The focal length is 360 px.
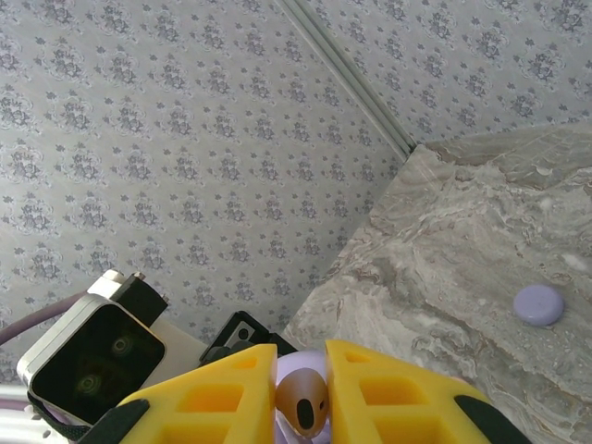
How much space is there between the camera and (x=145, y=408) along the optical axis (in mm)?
61

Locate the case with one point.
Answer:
(301, 357)

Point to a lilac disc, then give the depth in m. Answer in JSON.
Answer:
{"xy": [537, 304], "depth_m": 0.403}

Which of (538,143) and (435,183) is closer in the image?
(538,143)

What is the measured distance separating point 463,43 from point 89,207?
0.712 metres

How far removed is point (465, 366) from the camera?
0.435 metres

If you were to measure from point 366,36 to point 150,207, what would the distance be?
0.552 metres

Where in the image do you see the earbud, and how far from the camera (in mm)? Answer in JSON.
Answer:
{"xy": [301, 404], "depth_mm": 88}

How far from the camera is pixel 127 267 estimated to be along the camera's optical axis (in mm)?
677

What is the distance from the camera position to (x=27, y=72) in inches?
23.19

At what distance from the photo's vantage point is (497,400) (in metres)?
0.385

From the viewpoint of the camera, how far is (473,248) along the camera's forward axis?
0.547 m

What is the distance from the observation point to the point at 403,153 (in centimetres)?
93.2

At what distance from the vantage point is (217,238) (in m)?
0.748

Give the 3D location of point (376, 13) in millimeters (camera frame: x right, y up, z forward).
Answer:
(150, 393, 674)

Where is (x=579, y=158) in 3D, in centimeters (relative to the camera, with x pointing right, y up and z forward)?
(40.8, 9.2, 51.7)

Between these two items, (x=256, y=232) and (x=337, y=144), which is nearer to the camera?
(x=256, y=232)

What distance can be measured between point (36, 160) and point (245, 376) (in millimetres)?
696

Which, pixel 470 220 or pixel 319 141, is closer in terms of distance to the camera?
pixel 470 220

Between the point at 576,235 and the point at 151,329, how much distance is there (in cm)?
49.9
